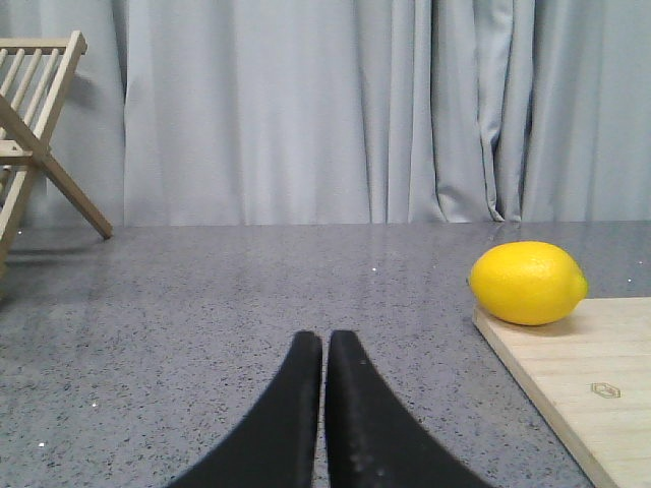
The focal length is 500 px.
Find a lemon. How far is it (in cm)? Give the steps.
Pixel: (527, 282)
Opposite edges: (527, 241), (527, 324)
Apparent size = 324 − 241 = 83 px
Physical size ≈ 6.5 cm
Depth = focal length × physical size / apparent size = 500 × 6.5 / 83 = 39.2 cm
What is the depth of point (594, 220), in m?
0.805
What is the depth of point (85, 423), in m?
0.324
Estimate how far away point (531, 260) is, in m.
0.385
